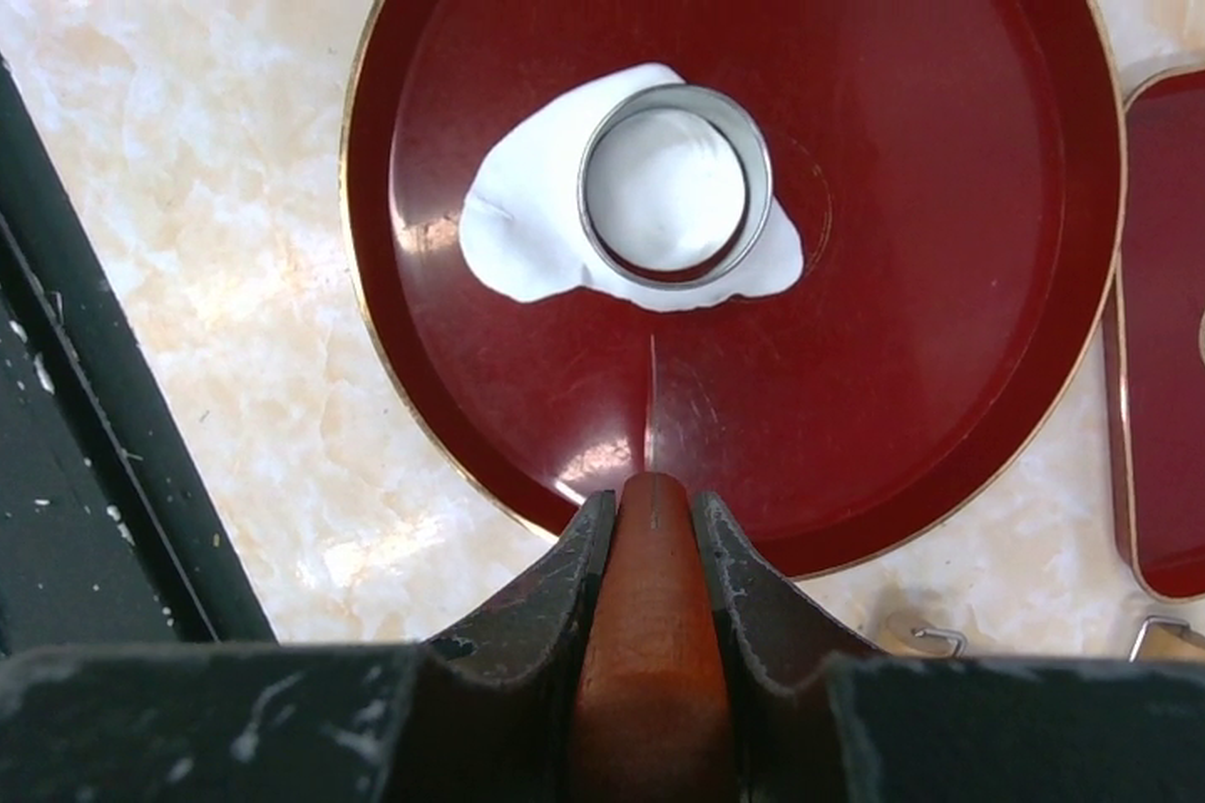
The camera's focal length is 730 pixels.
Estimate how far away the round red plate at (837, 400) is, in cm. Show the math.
Physical size ~ 29.6 cm
Edge pixels: (362, 287), (1105, 287)
Size in the image = 1105 - 362 = 743 px
Distance from the camera = focal length * physical size / size in the image = 730 * 29.6 / 743 = 29.1 cm
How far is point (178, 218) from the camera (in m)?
0.27
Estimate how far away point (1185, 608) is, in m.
0.37
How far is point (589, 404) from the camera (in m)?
0.30
